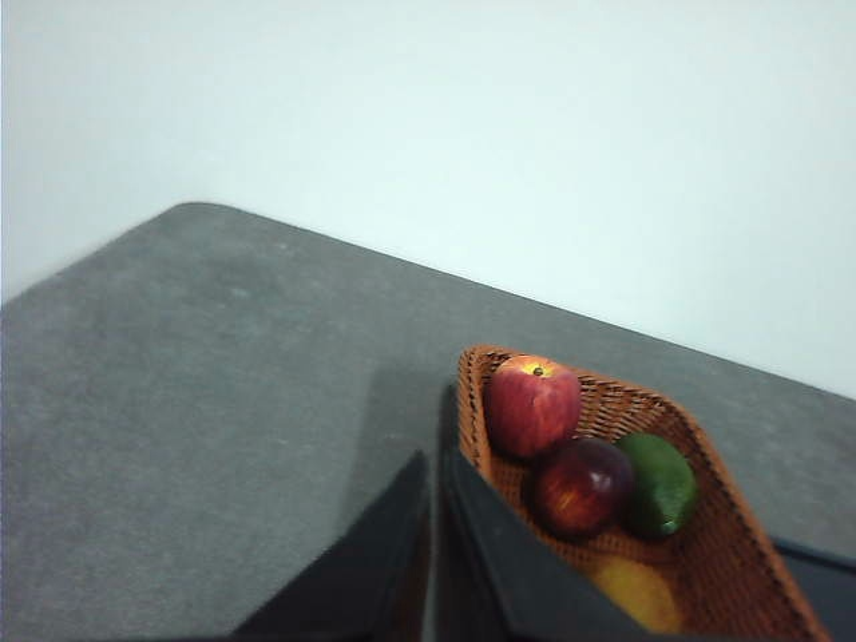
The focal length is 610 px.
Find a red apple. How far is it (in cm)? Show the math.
Position in the image: (534, 405)
Edges: (532, 356), (532, 458)
Size in pixels = 458 - 356 = 102 px
Real size ≈ 7.4 cm
Distance = focal length × real size / size in pixels = 610 × 7.4 / 102 = 44.3 cm
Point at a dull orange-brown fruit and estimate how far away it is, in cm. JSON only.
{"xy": [635, 591], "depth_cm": 30.7}
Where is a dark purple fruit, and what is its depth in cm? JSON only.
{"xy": [582, 488], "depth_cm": 36.7}
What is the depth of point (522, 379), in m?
0.423
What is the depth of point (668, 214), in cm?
73.1
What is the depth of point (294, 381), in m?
0.467
